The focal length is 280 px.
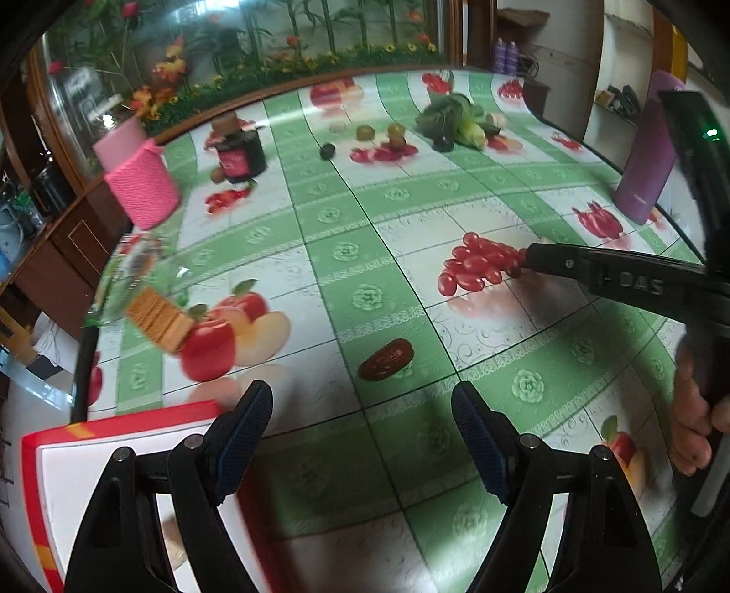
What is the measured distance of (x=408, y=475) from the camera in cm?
12.5

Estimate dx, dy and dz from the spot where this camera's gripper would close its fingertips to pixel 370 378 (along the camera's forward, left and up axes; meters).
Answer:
(0.026, -0.005, -0.005)

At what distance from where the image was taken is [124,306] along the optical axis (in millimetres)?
205

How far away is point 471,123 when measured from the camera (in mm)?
293

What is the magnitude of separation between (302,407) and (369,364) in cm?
4.6

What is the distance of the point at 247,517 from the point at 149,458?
6.2 centimetres

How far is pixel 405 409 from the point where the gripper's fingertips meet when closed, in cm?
3.5

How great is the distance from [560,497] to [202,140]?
0.598 meters

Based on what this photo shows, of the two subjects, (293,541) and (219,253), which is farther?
(219,253)

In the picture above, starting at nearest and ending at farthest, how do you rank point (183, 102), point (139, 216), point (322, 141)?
point (139, 216)
point (322, 141)
point (183, 102)

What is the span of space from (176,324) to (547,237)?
32.0 cm

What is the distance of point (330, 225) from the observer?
9.24 inches

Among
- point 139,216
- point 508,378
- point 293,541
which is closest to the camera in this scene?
point 293,541

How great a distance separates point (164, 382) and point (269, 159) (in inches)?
12.24

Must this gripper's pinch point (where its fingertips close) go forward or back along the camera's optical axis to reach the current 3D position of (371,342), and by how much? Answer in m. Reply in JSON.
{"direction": "forward", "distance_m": 0.039}

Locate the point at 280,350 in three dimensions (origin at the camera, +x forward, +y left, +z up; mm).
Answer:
(171, 51, -26)

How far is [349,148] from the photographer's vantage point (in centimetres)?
32.7

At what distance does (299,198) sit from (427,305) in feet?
0.572

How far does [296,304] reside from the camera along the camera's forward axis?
19.0 cm

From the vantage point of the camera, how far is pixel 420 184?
263 millimetres

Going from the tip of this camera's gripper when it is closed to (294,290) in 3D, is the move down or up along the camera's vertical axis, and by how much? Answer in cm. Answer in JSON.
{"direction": "up", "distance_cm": 4.7}

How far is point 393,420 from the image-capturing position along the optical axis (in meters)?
0.143

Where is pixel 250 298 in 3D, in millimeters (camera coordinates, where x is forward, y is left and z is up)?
(198, 83, 8)

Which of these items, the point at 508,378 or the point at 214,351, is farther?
the point at 214,351

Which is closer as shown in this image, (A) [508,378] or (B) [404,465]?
(B) [404,465]

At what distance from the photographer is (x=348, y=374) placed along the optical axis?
159 mm

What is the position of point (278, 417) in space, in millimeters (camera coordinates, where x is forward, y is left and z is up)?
(148, 48, -62)
